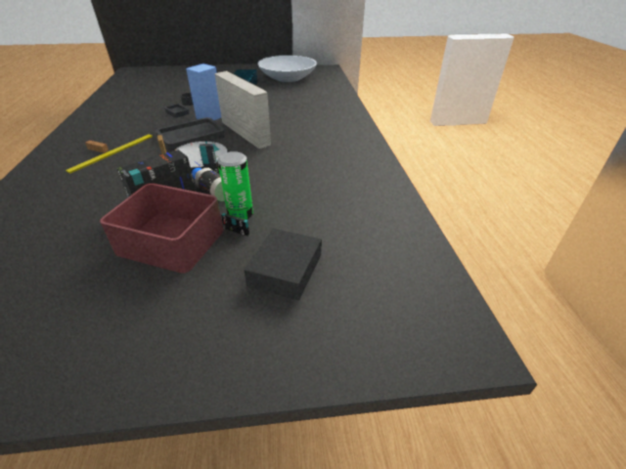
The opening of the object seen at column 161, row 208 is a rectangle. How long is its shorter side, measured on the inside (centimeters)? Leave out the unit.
12.8

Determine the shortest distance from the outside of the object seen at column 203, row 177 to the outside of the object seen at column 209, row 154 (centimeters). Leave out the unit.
3.1

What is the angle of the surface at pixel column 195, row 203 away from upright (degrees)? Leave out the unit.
0

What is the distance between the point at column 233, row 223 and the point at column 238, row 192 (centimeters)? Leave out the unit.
5.9

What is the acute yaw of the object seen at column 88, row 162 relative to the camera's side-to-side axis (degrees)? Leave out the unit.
58

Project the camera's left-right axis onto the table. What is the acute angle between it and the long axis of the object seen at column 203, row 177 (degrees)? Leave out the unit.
43

